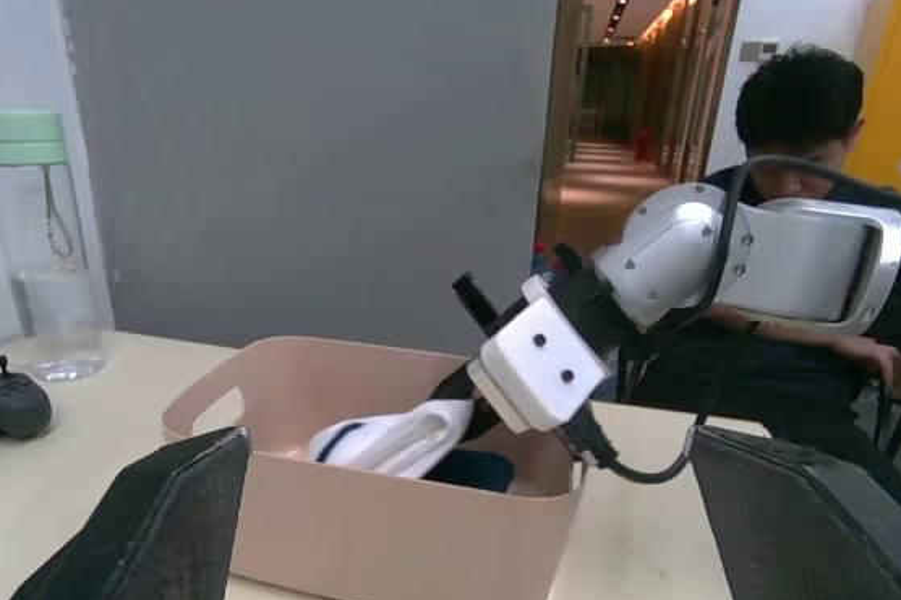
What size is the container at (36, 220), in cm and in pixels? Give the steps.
Physical size ≈ 26.1 cm
Opposite edges: (14, 111), (68, 378)
Size in the image = sqrt((68 - 14)^2 + (378 - 111)^2) = 272 px
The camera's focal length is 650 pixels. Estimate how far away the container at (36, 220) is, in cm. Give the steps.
Depth = focal length * physical size / size in the image = 650 * 26.1 / 272 = 62.4 cm
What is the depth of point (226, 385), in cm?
45.1
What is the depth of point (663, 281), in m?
0.31
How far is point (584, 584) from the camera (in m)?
0.39
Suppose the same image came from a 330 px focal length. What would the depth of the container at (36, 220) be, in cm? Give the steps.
Depth = focal length * physical size / size in the image = 330 * 26.1 / 272 = 31.7 cm
